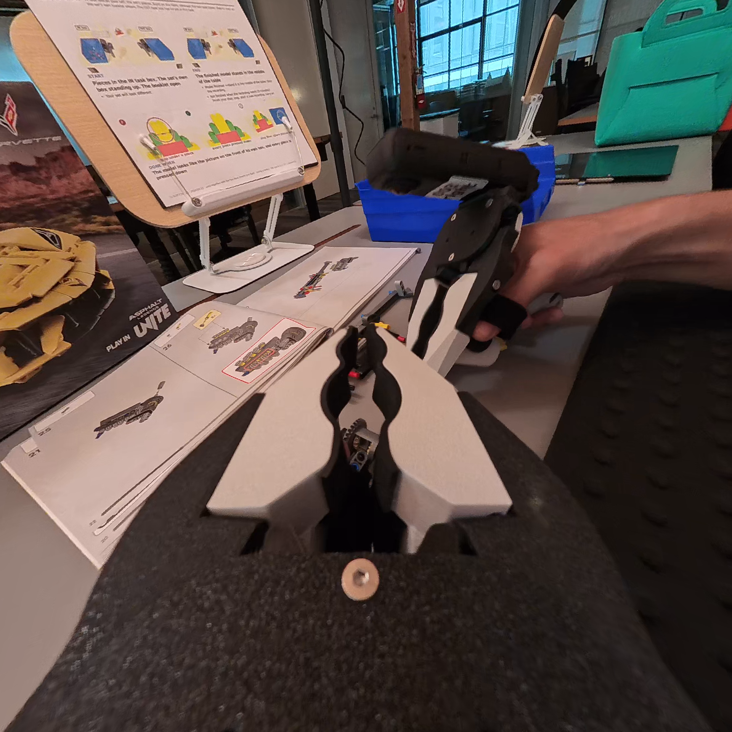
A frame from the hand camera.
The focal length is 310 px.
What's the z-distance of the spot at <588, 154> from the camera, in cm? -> Maybe 89.9 centimeters.
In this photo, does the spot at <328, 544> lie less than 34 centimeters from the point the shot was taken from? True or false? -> true
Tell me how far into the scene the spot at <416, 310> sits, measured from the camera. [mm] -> I'd say 258 millimeters.
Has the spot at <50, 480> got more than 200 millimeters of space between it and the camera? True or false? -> true
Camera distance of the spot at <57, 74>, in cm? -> Somewhere near 34.3 centimeters.
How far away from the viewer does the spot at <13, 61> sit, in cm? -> Roughly 267.5 centimeters from the viewpoint.
